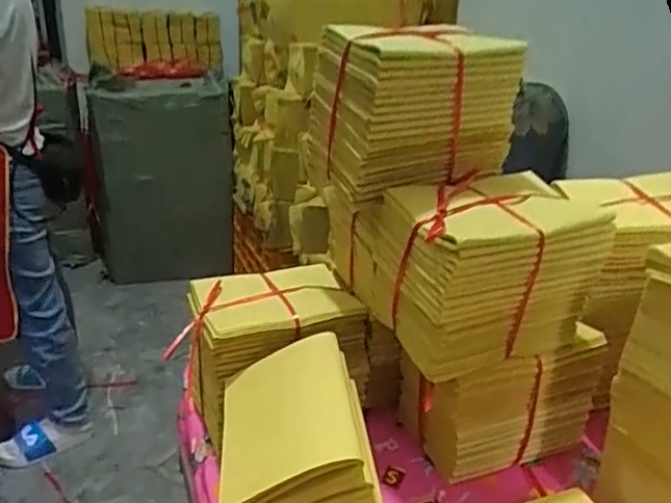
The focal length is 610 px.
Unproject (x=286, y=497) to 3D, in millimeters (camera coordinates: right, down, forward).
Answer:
(-35, 177, 442)

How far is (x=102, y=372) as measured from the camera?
1.90m

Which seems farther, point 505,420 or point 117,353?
point 117,353

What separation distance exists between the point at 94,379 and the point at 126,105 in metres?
1.21

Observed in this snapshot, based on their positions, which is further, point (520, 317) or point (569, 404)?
point (569, 404)

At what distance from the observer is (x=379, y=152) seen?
53.0 cm

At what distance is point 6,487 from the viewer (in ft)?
5.08

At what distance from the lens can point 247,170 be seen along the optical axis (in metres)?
2.12

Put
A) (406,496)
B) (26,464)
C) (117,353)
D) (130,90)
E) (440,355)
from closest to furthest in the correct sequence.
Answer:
(440,355)
(406,496)
(26,464)
(117,353)
(130,90)

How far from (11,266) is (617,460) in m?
1.38

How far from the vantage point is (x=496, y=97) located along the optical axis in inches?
21.85

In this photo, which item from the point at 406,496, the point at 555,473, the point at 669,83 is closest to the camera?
the point at 406,496

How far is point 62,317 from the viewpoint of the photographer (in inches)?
59.02

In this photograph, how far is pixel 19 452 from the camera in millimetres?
1577

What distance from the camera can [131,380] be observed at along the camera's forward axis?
190.2 centimetres

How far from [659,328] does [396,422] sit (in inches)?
11.80

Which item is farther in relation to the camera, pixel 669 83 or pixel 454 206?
pixel 669 83

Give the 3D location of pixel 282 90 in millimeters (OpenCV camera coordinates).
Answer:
(-153, -463, 1769)

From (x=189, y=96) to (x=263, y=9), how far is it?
52.6cm

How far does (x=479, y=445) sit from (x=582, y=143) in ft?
4.95

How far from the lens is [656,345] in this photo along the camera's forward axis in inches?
18.64

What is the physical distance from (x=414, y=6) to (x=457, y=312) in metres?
1.76

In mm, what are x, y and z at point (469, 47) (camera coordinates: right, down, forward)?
(114, -173, 521)
